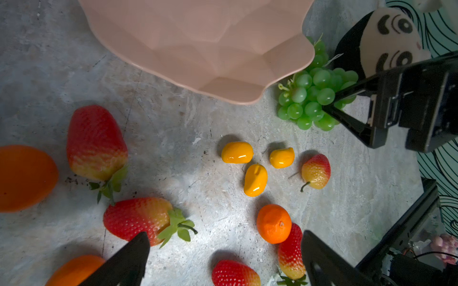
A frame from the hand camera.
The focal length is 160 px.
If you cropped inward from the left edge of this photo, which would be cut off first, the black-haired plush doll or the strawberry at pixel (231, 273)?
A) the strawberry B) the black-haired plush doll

A)

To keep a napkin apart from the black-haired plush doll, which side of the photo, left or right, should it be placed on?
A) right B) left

B)

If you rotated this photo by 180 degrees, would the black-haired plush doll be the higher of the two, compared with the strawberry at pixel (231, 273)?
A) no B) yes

A)

